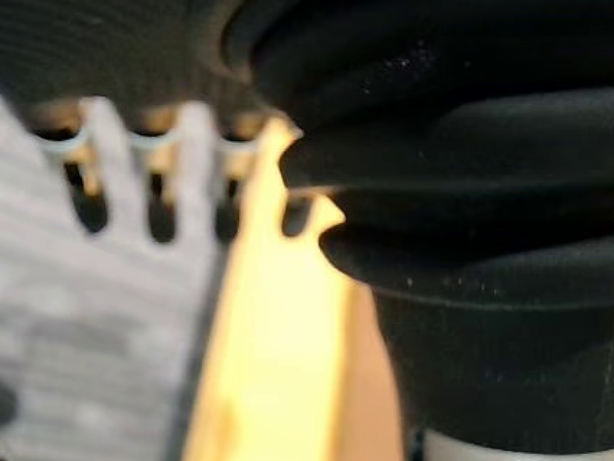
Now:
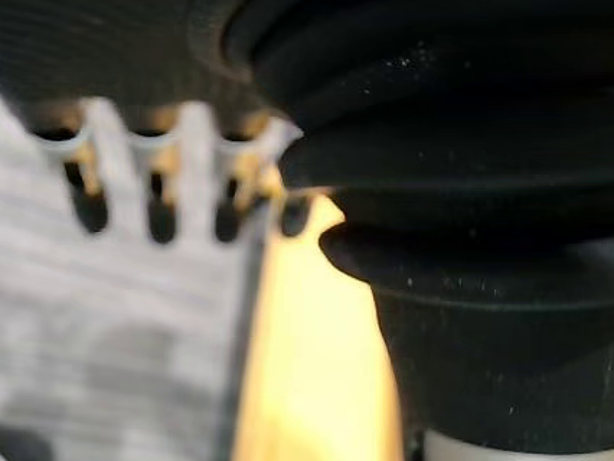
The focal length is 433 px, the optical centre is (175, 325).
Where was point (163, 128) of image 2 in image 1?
on the gripper
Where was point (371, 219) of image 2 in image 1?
on the gripper
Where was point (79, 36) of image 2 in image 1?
on the gripper
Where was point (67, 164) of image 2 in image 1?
on the gripper
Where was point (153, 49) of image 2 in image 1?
on the gripper
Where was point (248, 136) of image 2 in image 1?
on the gripper
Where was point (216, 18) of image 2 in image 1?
on the gripper
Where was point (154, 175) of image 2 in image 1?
on the gripper
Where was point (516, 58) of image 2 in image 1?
on the gripper
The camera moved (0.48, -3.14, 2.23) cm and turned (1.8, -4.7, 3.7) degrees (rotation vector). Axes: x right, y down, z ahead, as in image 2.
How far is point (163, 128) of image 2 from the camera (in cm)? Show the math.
Match in image 1: it moves with the camera, so can't triangulate
Depth by eye: about 11.8 cm
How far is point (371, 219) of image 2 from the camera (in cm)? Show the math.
Match in image 1: it moves with the camera, so can't triangulate
Depth by eye: about 6.3 cm
